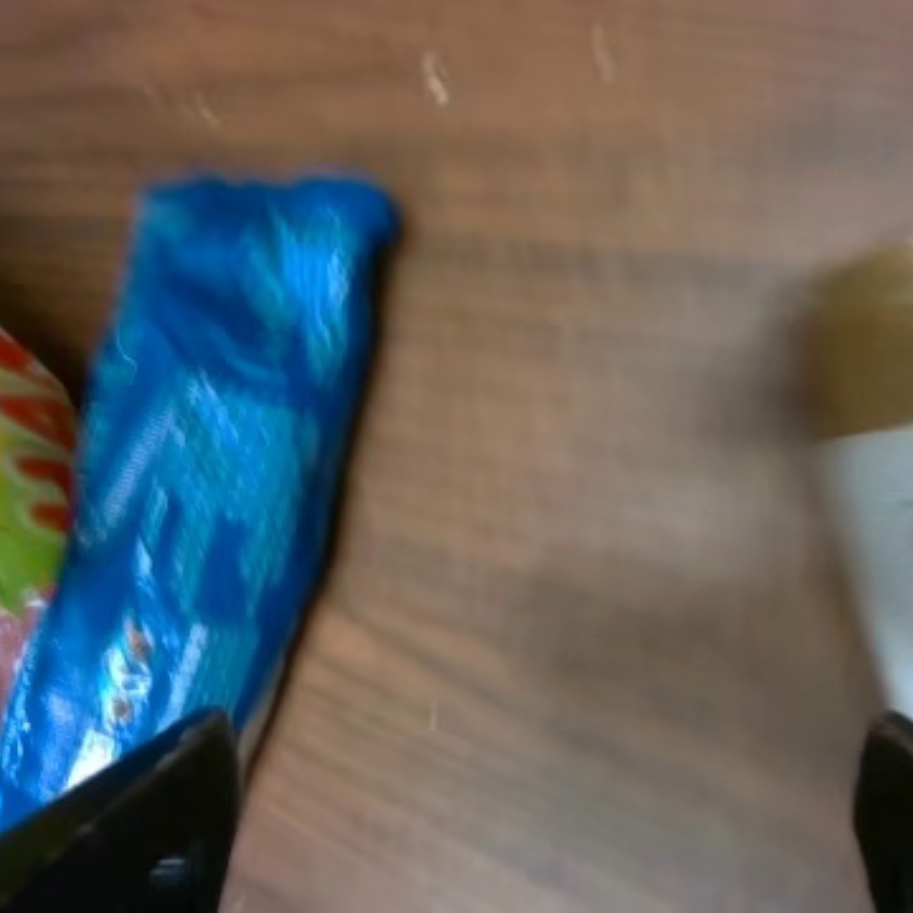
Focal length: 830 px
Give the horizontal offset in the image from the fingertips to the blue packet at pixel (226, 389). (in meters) left 0.061 m
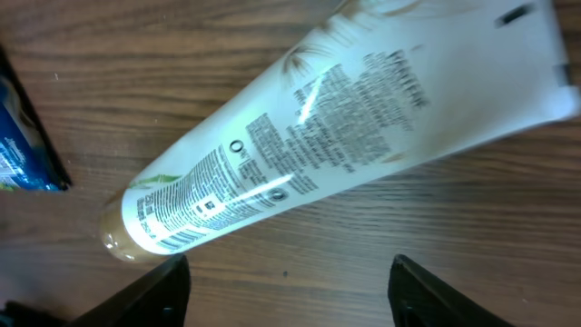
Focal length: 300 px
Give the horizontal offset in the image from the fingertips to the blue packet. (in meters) left 0.179 m
